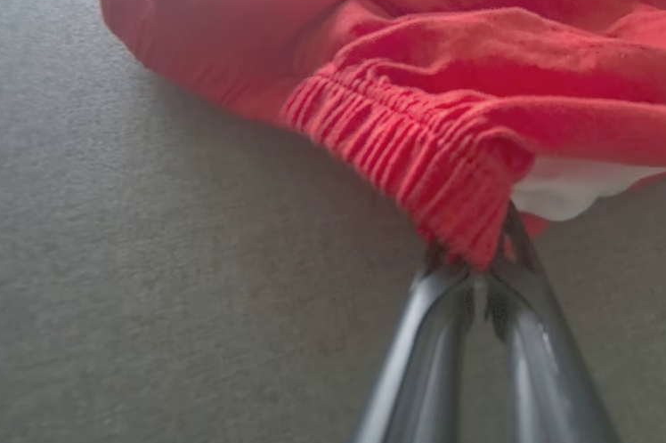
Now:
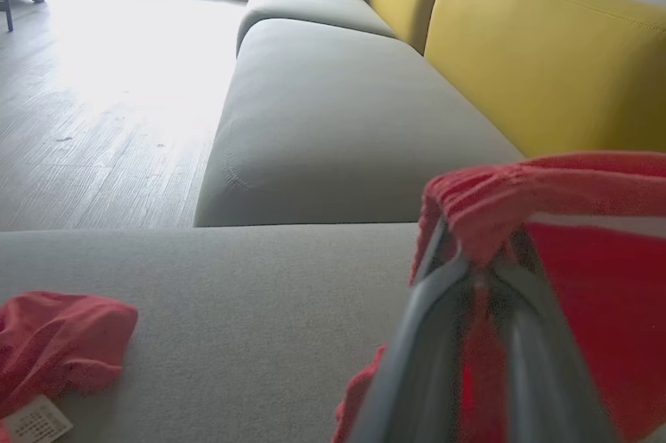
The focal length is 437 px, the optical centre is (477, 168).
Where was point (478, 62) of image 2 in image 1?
out of view
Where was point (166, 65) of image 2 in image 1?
out of view
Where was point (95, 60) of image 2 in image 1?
out of view
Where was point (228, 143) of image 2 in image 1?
out of view
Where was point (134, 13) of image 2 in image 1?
out of view
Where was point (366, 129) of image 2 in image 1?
out of view
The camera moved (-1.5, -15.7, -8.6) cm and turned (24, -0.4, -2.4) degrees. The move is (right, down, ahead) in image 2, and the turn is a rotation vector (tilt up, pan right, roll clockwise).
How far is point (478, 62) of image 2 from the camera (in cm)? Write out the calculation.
In image 1: out of view, so can't triangulate
Estimated depth ≈ 122.8 cm
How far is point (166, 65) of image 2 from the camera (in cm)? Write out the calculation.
In image 1: out of view, so can't triangulate
Estimated depth ≈ 178.5 cm
